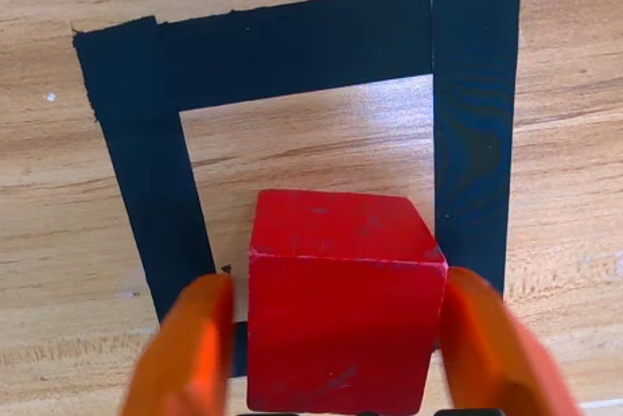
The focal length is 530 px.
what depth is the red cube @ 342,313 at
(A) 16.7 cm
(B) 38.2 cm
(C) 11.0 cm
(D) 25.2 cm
(C)
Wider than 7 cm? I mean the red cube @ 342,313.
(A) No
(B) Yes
(A)
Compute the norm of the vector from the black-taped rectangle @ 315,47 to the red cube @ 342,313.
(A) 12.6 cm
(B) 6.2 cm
(B)
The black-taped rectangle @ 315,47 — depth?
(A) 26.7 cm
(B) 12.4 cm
(B)
